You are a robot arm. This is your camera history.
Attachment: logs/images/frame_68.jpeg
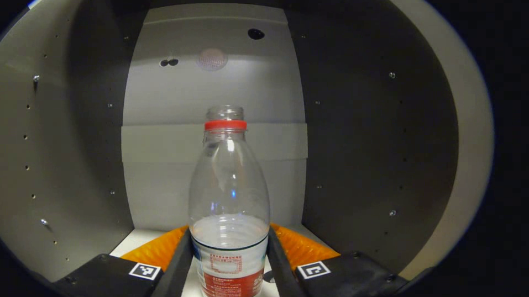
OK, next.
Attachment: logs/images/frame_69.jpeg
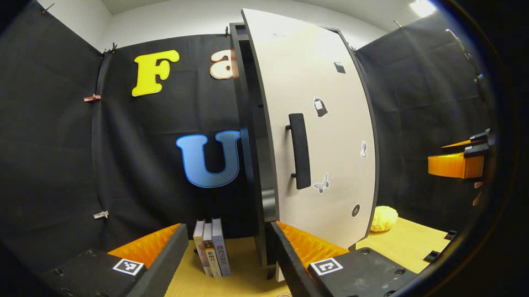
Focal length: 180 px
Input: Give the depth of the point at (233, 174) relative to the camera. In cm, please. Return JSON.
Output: {"answer_cm": 81.8}
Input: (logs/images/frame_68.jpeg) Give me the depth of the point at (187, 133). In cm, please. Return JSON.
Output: {"answer_cm": 24.2}
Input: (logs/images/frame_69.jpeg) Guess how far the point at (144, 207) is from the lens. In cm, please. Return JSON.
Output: {"answer_cm": 70.6}
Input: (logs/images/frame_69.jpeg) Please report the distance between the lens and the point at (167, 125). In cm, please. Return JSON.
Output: {"answer_cm": 74.6}
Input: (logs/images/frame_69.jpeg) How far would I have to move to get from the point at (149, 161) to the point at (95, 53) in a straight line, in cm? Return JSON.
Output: {"answer_cm": 87.5}
